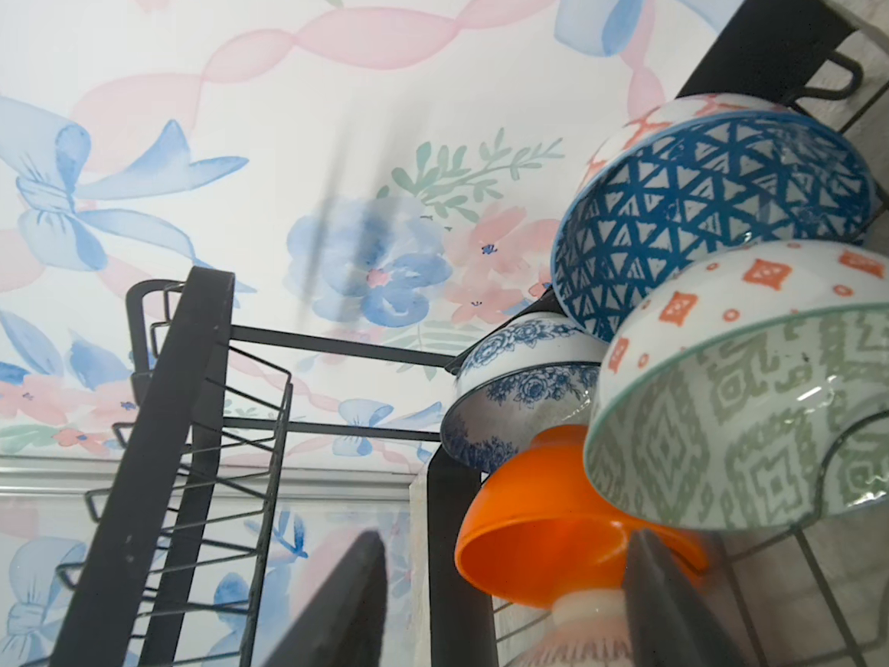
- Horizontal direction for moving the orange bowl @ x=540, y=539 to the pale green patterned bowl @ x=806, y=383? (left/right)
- Right
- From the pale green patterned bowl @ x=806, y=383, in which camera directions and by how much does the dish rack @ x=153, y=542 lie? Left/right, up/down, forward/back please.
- 22.7 cm left / 4.2 cm down / 2.9 cm back
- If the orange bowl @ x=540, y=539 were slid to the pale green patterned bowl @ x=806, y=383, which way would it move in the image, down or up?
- Up
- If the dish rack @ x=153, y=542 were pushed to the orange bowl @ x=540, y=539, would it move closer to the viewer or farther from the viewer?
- Farther
